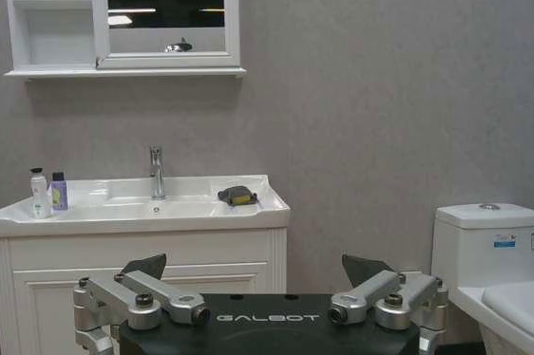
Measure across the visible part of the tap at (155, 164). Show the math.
Actual size ≈ 17.5 cm
Opposite edges: (154, 146), (159, 198)
Size in the image = √((159 − 154)² + (198 − 146)²) = 52 px
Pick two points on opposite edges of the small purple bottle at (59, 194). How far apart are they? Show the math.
Actual size ≈ 11.5 cm
Opposite edges: (58, 172), (60, 209)
Size in the image = √((60 − 58)² + (209 − 172)²) = 37 px
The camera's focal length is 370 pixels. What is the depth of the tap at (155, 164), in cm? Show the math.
Depth = focal length × actual size / size in the image = 370 × 17.5 / 52 = 124.5 cm
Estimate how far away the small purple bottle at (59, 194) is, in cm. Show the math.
Depth = focal length × actual size / size in the image = 370 × 11.5 / 37 = 115.0 cm
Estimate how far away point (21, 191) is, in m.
1.282
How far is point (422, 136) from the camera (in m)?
1.324
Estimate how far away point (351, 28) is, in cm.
126.2
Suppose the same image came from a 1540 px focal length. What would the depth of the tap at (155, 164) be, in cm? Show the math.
Depth = focal length × actual size / size in the image = 1540 × 17.5 / 52 = 518.3 cm
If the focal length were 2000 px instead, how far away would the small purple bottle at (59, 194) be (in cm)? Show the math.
Depth = focal length × actual size / size in the image = 2000 × 11.5 / 37 = 621.6 cm
